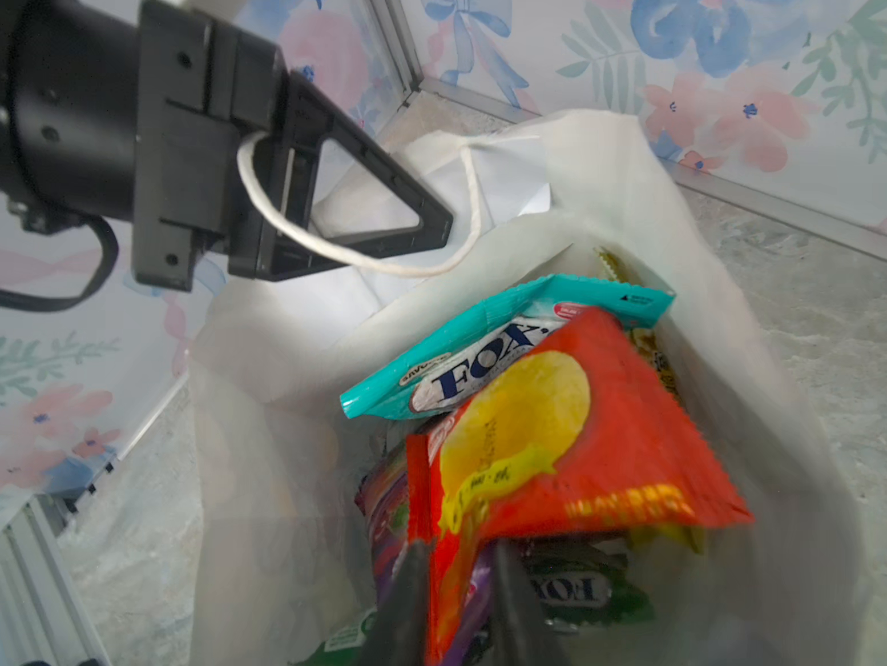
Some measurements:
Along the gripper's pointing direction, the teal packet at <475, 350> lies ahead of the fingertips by 3.0 in.
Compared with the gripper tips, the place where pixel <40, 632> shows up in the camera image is lower.
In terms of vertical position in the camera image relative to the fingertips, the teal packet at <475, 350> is further up.
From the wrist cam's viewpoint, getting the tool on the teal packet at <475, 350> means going up.
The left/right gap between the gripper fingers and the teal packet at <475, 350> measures 0.3 in right.
